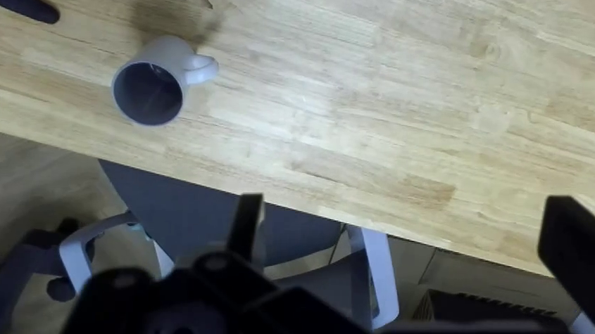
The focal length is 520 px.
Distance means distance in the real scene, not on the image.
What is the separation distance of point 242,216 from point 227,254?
0.070ft

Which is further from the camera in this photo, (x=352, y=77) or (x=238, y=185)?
(x=238, y=185)

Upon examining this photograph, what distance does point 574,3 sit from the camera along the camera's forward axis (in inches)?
26.28

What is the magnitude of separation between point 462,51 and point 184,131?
1.357ft

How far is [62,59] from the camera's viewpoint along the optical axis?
71.4cm

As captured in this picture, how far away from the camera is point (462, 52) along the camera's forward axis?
70.3 centimetres

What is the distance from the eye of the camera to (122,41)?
2.297 feet

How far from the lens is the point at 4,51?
2.326ft

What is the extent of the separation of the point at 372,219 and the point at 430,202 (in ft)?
0.32

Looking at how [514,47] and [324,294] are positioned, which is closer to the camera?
[514,47]

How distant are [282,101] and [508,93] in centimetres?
32.6

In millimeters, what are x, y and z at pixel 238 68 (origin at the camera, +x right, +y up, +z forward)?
(-82, 138, 718)

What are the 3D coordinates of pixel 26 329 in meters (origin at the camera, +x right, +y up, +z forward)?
(-0.988, -0.593, 1.928)

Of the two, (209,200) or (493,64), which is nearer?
(493,64)

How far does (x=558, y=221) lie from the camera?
148 millimetres

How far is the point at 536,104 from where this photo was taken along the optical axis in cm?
74.1

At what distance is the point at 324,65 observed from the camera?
2.345ft
